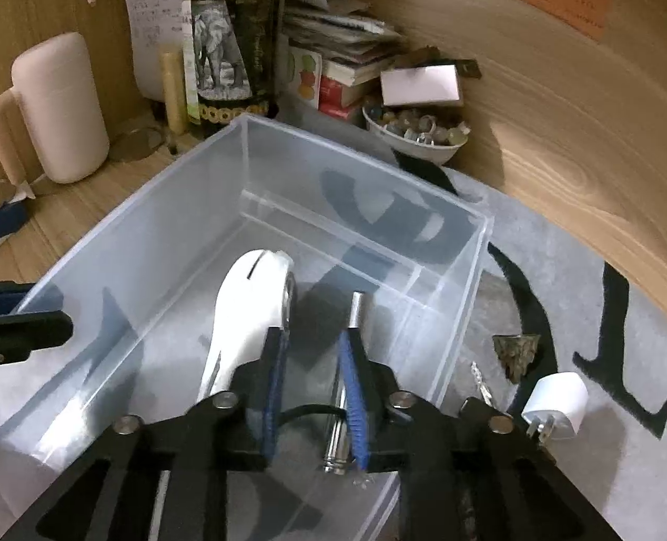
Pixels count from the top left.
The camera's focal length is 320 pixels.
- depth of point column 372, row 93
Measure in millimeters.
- Roughly 283 mm from the viewpoint.
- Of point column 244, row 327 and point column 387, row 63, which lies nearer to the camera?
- Should be point column 244, row 327.
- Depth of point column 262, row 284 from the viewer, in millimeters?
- 151 mm, roughly.
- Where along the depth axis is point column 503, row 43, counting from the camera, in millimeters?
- It's about 233 mm away.
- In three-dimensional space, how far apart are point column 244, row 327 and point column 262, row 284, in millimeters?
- They're about 22 mm apart.
